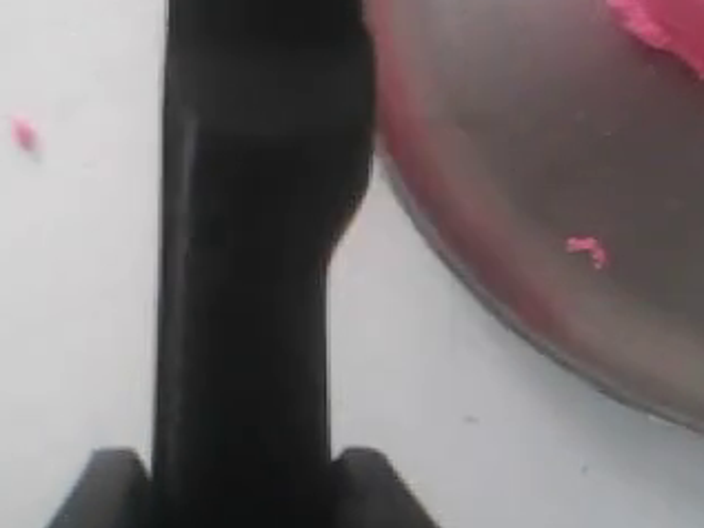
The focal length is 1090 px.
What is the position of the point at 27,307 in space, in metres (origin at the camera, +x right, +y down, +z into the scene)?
(-0.092, 0.012, 0.303)

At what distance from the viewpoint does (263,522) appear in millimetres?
109

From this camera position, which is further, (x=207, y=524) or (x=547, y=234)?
(x=547, y=234)

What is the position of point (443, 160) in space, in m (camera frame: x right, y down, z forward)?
(0.023, -0.027, 0.289)

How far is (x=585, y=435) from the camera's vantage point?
0.940 ft

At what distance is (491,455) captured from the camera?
289 mm

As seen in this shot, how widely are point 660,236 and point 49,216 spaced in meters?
0.16

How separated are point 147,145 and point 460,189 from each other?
0.09m

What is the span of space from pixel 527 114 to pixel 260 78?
19.0 cm

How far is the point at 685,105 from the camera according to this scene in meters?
0.29

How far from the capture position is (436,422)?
291 mm

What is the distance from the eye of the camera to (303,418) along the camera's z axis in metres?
0.11

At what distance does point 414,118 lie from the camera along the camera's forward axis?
0.951 ft

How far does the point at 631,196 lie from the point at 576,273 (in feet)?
0.08

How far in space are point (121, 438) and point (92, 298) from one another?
0.131 feet

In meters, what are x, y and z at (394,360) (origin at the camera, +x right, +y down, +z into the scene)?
(0.011, 0.026, 0.293)

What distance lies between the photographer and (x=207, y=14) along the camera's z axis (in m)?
0.11

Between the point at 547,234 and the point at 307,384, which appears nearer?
the point at 307,384

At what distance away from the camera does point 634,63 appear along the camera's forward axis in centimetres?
28.8

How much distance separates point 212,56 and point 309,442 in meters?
0.04

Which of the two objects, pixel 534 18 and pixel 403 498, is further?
pixel 534 18
